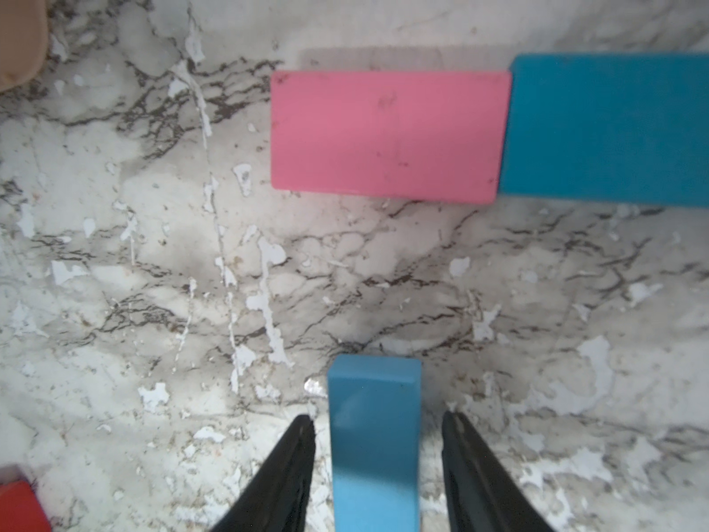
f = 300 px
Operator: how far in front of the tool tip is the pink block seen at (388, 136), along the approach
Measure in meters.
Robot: It's 0.019 meters.
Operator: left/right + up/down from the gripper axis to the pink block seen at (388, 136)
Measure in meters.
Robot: Move the gripper 0.004 meters right and 0.081 meters up.
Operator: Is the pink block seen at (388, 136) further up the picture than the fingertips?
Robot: Yes.
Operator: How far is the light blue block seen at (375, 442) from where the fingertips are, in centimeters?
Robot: It measures 0.4 centimeters.
